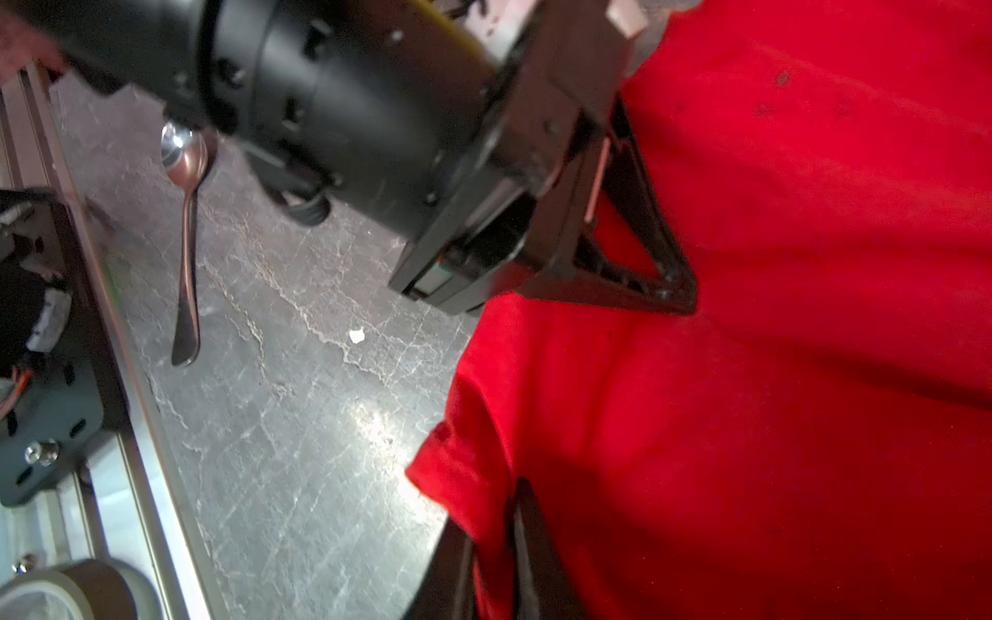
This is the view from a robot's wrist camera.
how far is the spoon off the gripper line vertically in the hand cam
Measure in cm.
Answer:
7.0 centimeters up
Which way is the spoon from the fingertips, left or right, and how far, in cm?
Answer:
20.7 centimeters to the left
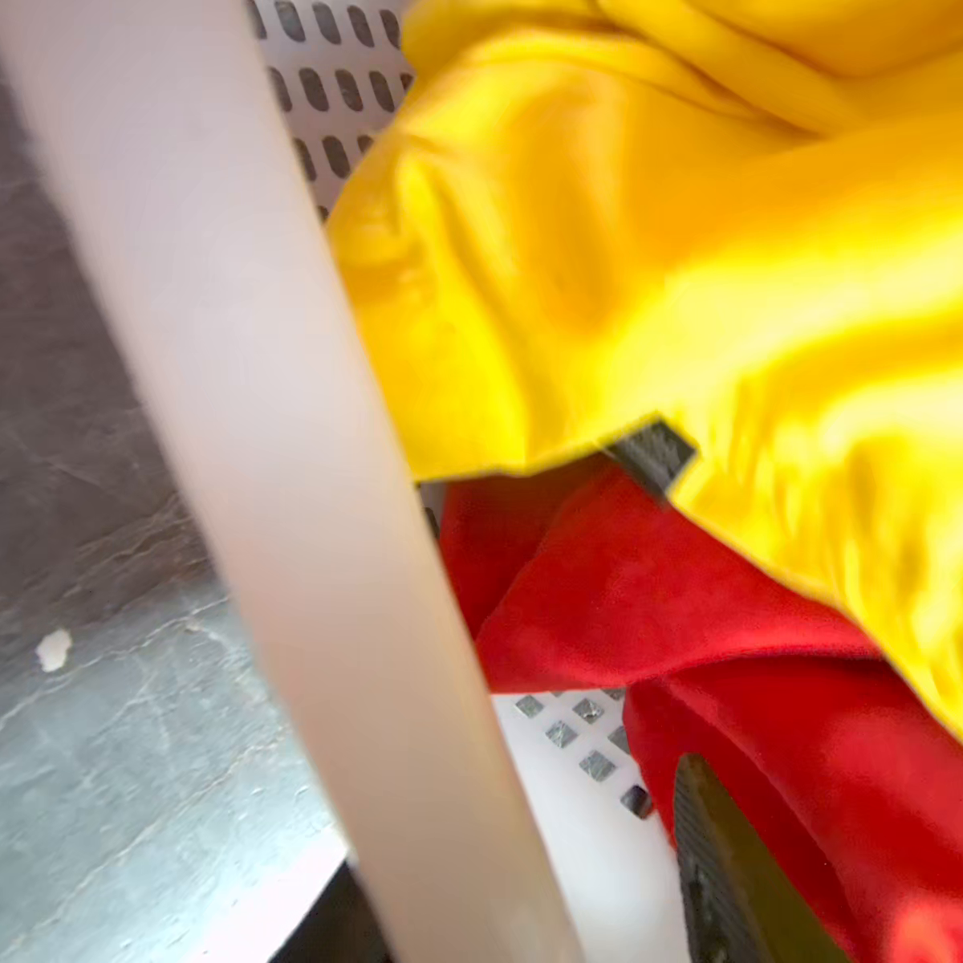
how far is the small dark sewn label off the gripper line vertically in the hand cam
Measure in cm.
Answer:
4.7 centimeters up
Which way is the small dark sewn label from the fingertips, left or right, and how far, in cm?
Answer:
1.8 centimeters to the right
